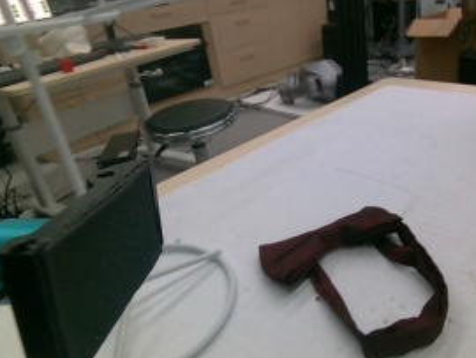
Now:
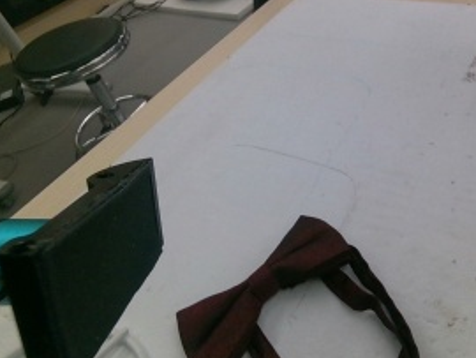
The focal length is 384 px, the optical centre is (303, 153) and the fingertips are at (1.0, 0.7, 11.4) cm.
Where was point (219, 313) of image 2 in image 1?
[293, 246]
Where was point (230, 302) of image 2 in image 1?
[302, 241]
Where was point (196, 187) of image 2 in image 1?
[285, 185]
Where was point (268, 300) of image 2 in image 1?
[331, 251]
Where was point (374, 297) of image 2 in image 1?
[415, 252]
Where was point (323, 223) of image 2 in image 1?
[382, 210]
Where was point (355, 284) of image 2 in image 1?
[401, 246]
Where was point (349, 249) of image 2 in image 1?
[399, 221]
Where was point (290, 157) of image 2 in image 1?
[362, 175]
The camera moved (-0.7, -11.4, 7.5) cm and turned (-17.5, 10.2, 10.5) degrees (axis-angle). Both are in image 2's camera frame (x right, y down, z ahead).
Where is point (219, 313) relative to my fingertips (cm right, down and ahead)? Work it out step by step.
Same point in image 1: (293, 246)
Lens distortion: small
Corrected for the turn = (293, 246) rotated by (17.5, -10.2, -10.5) degrees = (231, 134)
Disparity in y = 134 - 313 = -179 px
Pixels from centre = 134 - 153 = -19 px
Depth = (focal length * move down - pixels from centre * move ahead) / disparity = (384 * (-11.4) - (-19) * 7.5) / (-179) = (-4377.6 - (-142.5)) / (-179) = -4235.1 / (-179) = 23.7 cm
Right of the camera = (x - centre x) * depth / focal length = (219 - 303) * 23.7 / 384 = -5.2 cm
Down from the camera = (y - centre y) * depth / focal length = (313 - 153) * 23.7 / 384 = 9.9 cm
Offset = (right, down, depth) - fingertips = (-5.2, 9.9, 23.7) - (1.0, 0.7, 11.4) = (-6.2, 9.2, 12.3) cm
Between the fingers? no
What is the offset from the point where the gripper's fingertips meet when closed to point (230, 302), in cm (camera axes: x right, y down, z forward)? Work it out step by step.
Same point in image 1: (302, 241)
Lens distortion: small
Corrected for the turn = (302, 241) rotated by (17.5, -10.2, -10.5) degrees = (239, 128)
Disparity in y = 128 - 302 = -174 px
Pixels from centre = 128 - 153 = -25 px
Depth = (focal length * move down - pixels from centre * move ahead) / disparity = (384 * (-11.4) - (-25) * 7.5) / (-174) = (-4377.6 - (-187.5)) / (-174) = -4190.1 / (-174) = 24.1 cm
Right of the camera = (x - centre x) * depth / focal length = (230 - 303) * 24.1 / 384 = -4.6 cm
Down from the camera = (y - centre y) * depth / focal length = (302 - 153) * 24.1 / 384 = 9.4 cm
Offset = (right, down, depth) - fingertips = (-4.6, 9.4, 24.1) - (1.0, 0.7, 11.4) = (-5.6, 8.7, 12.7) cm
Between the fingers? no
